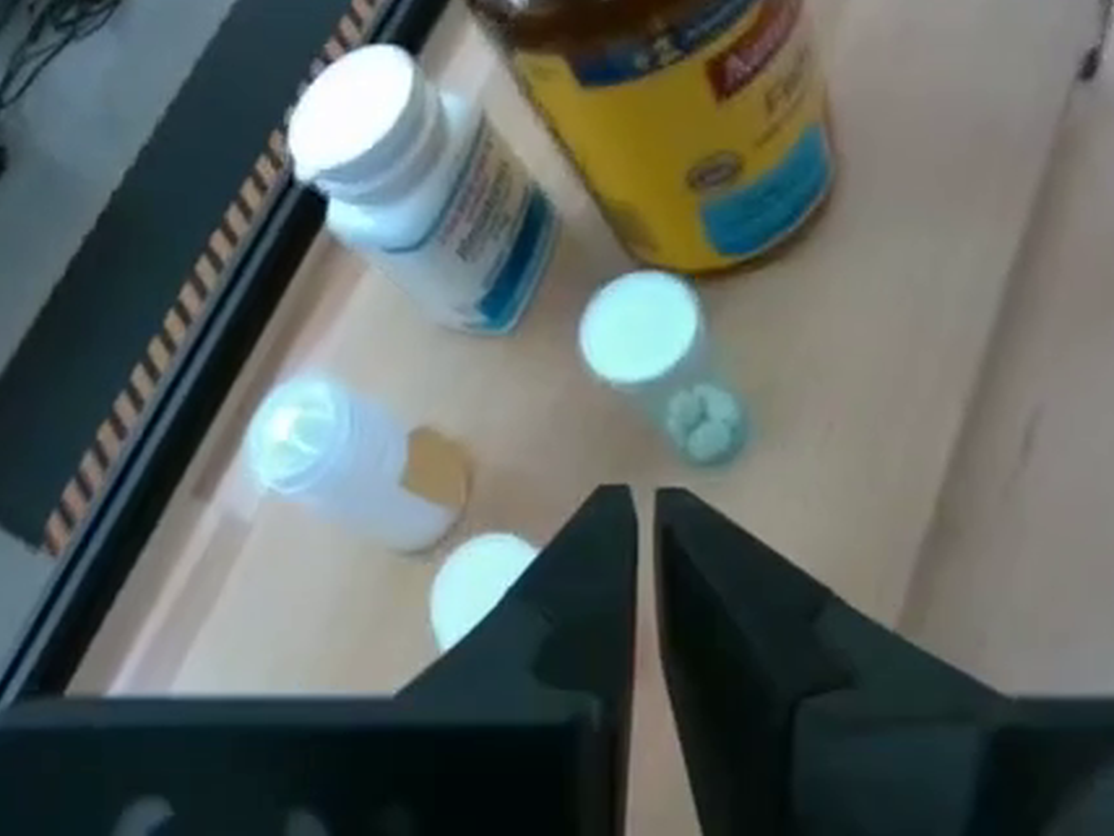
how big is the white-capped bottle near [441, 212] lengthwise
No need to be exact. roughly 0.09 m
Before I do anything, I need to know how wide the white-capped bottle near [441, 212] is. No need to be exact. roughly 0.05 m
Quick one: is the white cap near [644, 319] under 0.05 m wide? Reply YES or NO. YES
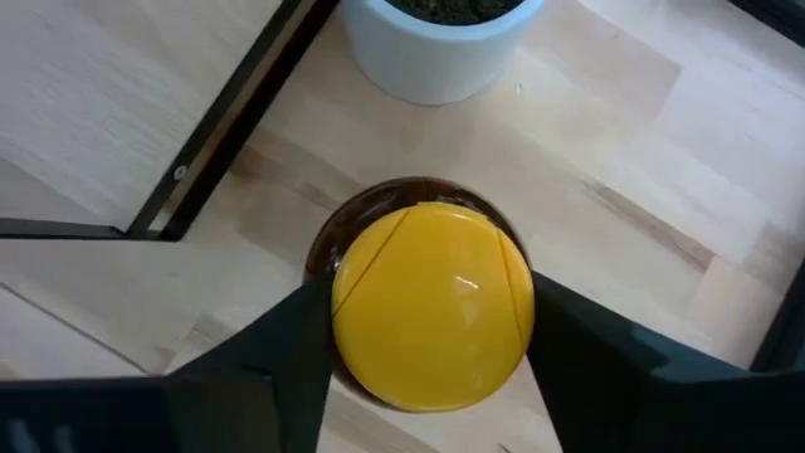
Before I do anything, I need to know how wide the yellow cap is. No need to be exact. roughly 0.04 m
